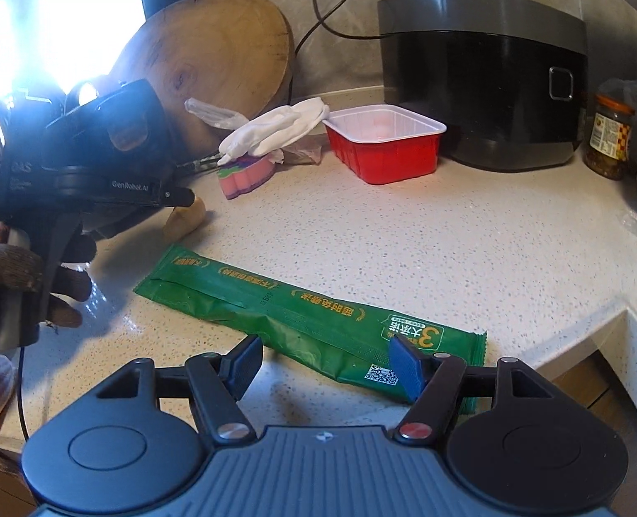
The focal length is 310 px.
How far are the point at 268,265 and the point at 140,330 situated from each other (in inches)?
4.76

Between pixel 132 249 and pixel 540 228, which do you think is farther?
pixel 132 249

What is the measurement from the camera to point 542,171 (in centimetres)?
31.0

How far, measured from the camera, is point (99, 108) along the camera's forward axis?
0.255 m

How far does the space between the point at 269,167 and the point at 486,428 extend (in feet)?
1.253

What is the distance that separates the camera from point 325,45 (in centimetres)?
50.0

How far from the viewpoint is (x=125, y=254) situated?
31.5cm

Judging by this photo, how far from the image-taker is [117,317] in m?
0.229

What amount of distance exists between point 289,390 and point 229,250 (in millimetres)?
158

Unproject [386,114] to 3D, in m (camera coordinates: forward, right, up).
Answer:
(0.414, 0.099, 0.215)

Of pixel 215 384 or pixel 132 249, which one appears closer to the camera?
pixel 215 384

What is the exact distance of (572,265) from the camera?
18.6 cm

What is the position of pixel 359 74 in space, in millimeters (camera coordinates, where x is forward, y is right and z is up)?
(550, 83, 381)

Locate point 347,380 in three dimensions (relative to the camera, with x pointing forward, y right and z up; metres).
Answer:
(0.153, 0.015, -0.065)

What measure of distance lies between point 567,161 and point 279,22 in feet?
1.609

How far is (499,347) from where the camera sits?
0.501 feet

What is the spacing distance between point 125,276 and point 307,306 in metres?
0.218

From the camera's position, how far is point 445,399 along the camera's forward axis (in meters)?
0.065

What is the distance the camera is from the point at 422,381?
88 mm

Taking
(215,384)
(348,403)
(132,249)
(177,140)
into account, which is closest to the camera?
(215,384)

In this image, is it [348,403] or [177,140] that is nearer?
[348,403]

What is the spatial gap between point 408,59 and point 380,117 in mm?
105

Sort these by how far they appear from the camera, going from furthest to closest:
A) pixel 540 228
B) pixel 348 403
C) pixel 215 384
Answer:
pixel 540 228 > pixel 348 403 > pixel 215 384
